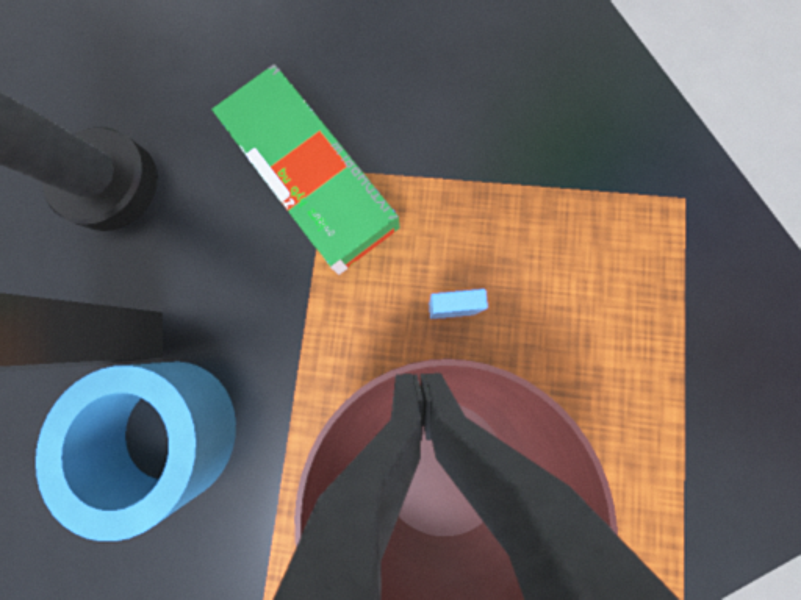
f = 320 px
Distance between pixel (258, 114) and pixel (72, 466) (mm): 294 millimetres
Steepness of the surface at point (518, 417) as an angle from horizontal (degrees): 57°
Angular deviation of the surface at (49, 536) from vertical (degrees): 90°
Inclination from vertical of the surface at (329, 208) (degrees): 90°
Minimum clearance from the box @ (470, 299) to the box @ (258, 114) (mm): 66 millimetres
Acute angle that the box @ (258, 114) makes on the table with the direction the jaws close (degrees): 54°
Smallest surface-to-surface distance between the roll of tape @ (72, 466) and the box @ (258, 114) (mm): 133 millimetres
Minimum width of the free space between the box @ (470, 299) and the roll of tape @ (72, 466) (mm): 177 millimetres
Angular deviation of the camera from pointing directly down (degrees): 8°
